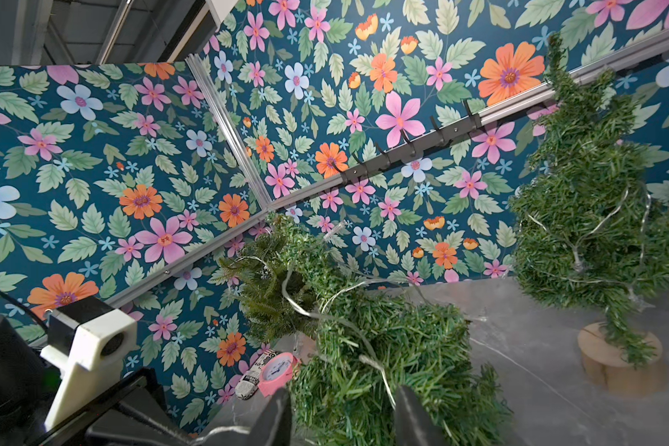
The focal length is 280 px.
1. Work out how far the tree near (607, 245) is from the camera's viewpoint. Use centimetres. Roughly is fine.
34
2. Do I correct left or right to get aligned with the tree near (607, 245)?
right
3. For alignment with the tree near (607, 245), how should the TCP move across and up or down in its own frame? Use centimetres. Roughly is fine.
right 33, then down 7
